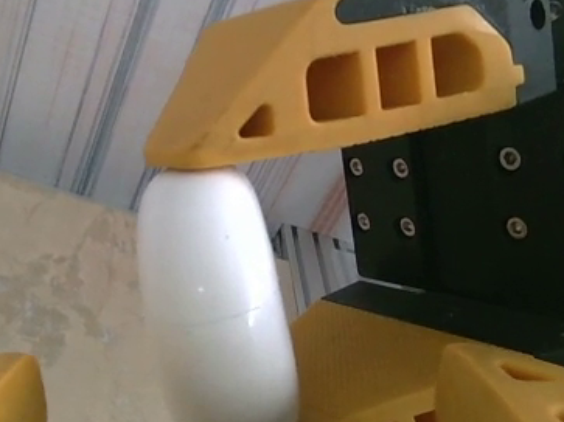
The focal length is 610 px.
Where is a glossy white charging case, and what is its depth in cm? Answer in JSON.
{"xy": [218, 297], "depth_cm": 8.0}
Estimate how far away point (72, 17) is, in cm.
63.1
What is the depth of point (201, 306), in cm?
8.0
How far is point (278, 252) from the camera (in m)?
0.745
